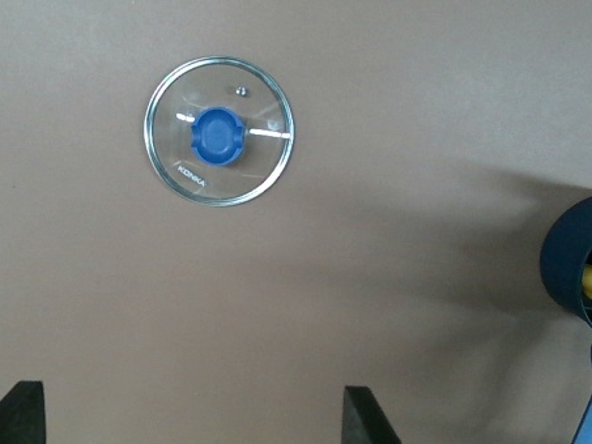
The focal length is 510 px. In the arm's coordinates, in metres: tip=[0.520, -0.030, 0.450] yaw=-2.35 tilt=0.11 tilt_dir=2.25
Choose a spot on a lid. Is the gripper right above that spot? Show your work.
Lid: at (217, 126)
Going straight down, the gripper lands at: (221, 203)
Gap right in the image ≈ -0.001 m
Gap up in the image ≈ 0.091 m
Image right, in the arm's axes = (cos(yaw), sin(yaw)) = (cos(-2.35), sin(-2.35)) = (-0.703, -0.711)
Image up, in the arm's axes = (-sin(yaw), cos(yaw)) = (0.711, -0.703)
Move = gap right * image right + gap up * image up = -0.001 * (-0.703, -0.711) + 0.091 * (0.711, -0.703) = (0.065, -0.063) m
New position = tip + move = (0.520, -0.030) + (0.065, -0.063) = (0.585, -0.093) m
Distance to move = sqrt(0.065^2 + (-0.063)^2) = 0.091 m
Lined up (within 0.02 m)? 0.091 >= 0.02, so no
